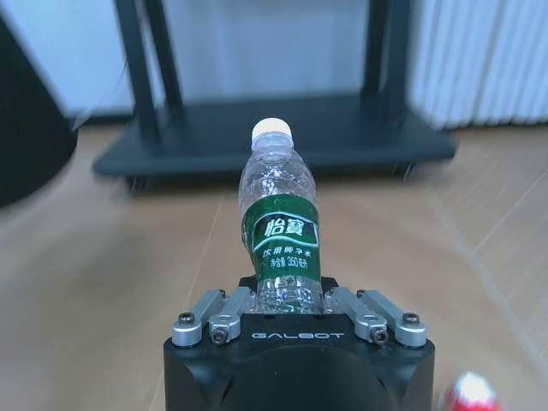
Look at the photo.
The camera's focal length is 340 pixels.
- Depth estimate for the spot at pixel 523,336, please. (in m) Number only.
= 0.376
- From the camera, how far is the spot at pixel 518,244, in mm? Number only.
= 508
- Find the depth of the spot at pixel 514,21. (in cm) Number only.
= 74.2
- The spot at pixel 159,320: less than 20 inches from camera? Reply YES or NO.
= YES
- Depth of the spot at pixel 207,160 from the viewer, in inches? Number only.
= 23.6
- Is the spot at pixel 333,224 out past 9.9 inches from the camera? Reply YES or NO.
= YES
